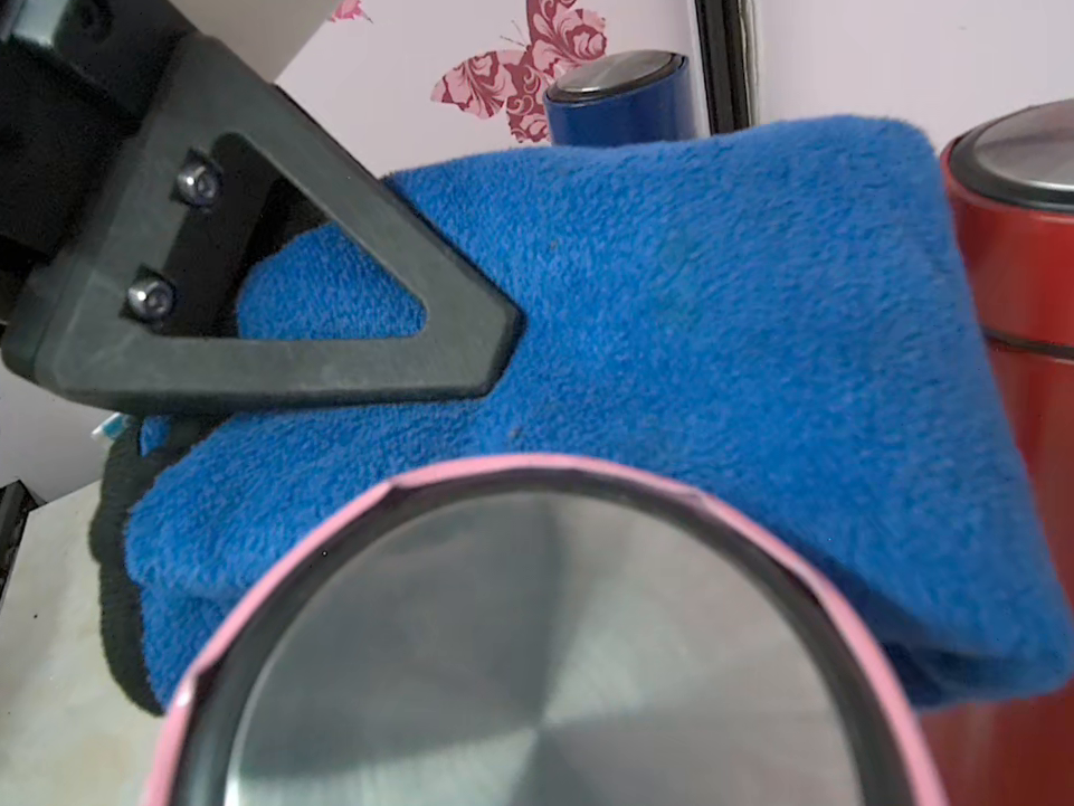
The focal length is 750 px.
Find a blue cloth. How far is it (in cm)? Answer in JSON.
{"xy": [751, 348], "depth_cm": 11.5}
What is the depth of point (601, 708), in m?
0.078
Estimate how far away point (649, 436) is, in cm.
11.3
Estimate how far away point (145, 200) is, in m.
0.136
